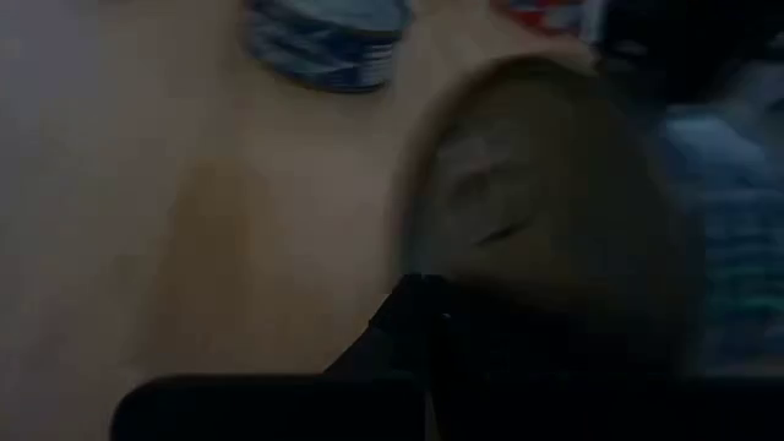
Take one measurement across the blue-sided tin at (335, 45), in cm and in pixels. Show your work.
Actual span ≈ 7.0 cm
Edges: (248, 45), (395, 45)
Apparent span = 395 − 248 = 147 px
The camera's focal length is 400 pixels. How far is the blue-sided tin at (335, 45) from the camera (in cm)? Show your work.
Distance = focal length × actual span / apparent span = 400 × 7.0 / 147 = 19.0 cm
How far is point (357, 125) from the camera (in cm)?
18.5
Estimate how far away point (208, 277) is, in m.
0.11
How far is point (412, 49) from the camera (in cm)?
25.9
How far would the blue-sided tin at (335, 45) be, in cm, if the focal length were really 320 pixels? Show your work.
Distance = focal length × actual span / apparent span = 320 × 7.0 / 147 = 15.2 cm
